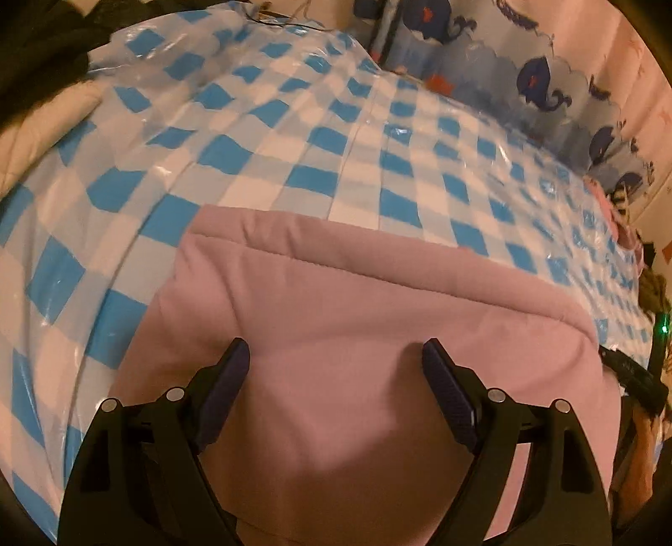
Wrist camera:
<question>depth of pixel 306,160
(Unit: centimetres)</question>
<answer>31.2 cm.</answer>
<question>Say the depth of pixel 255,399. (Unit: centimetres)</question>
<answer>10.6 cm.</answer>
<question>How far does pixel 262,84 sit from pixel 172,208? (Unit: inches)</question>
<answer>11.7 in.</answer>
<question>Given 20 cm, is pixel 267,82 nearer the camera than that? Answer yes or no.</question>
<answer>No.</answer>
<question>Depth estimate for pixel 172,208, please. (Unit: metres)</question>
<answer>0.201 m.</answer>
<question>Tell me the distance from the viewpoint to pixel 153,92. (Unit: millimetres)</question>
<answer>218 mm.</answer>
